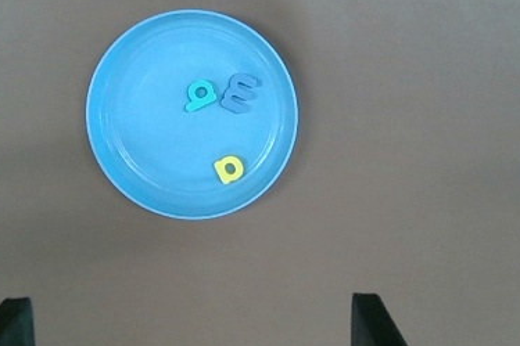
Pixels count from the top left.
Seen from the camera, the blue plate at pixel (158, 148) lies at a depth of 526mm.
